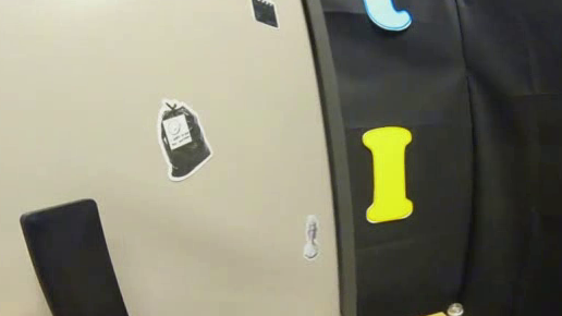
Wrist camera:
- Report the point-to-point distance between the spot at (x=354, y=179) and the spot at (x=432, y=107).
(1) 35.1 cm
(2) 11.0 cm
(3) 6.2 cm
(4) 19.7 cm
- 1
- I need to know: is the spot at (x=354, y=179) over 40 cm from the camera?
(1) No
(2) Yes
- 2
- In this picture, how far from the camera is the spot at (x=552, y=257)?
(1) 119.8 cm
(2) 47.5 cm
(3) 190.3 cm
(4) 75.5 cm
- 4
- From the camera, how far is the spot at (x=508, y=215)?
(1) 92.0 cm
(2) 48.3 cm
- 1
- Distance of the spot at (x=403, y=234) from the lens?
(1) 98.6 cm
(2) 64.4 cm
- 1
